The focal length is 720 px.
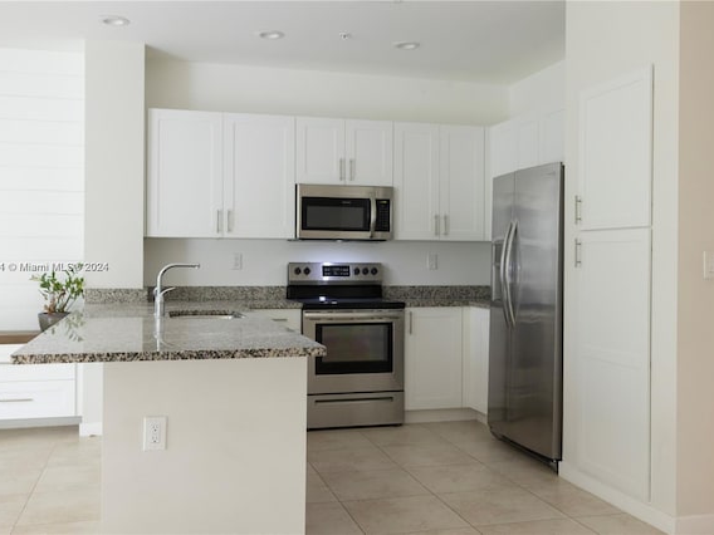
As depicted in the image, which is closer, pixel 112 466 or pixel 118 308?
pixel 112 466

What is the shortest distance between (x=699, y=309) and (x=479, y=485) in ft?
4.66

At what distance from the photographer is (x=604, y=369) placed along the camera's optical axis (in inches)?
138

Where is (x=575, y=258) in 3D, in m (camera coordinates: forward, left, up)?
(3.72, -1.12, 0.05)

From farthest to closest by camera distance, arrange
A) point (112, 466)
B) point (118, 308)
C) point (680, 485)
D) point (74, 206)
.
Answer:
point (74, 206) > point (118, 308) > point (680, 485) > point (112, 466)

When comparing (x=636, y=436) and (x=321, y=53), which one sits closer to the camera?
(x=636, y=436)

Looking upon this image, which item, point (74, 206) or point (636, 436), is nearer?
point (636, 436)

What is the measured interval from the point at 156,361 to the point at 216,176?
271cm

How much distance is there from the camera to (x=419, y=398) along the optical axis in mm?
5114

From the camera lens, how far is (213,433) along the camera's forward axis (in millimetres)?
2641

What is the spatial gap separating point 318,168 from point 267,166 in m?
0.36

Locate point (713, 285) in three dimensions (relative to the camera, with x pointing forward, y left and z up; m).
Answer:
(3.11, -1.52, -0.08)

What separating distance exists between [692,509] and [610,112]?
1.82m

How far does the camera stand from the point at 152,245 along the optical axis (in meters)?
5.16

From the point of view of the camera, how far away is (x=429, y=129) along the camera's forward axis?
17.4ft

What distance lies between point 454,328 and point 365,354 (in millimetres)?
679

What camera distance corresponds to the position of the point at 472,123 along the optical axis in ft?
18.9

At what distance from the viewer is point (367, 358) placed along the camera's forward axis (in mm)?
5017

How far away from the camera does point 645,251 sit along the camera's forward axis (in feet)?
10.6

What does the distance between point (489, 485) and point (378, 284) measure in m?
2.11

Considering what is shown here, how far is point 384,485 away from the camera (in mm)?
3732

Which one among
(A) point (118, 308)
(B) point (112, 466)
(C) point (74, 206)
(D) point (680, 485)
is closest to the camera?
(B) point (112, 466)

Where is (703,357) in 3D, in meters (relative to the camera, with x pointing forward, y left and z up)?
(3.10, -1.47, -0.38)
